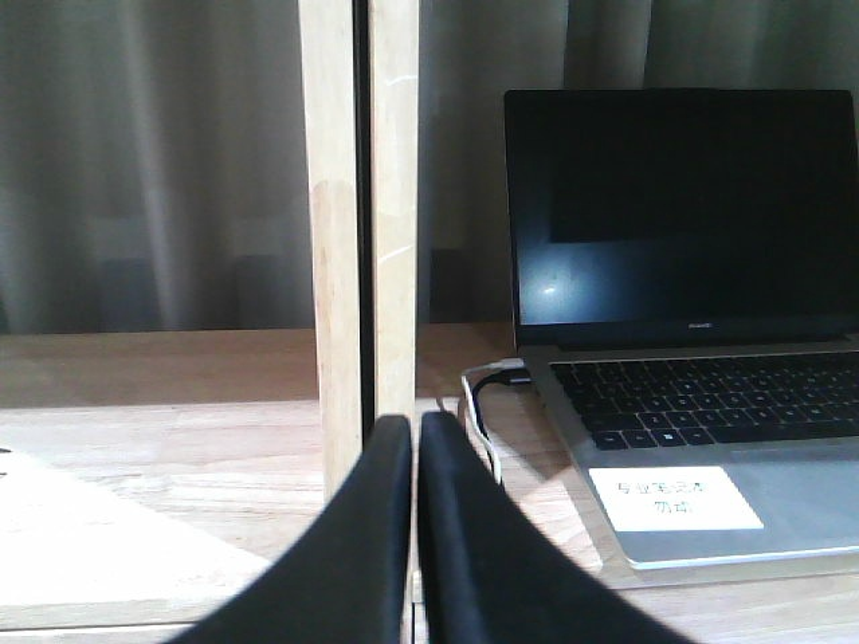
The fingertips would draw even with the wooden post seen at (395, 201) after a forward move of 15.5 centimeters.
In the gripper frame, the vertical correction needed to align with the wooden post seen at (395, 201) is 0.9 centimeters up.
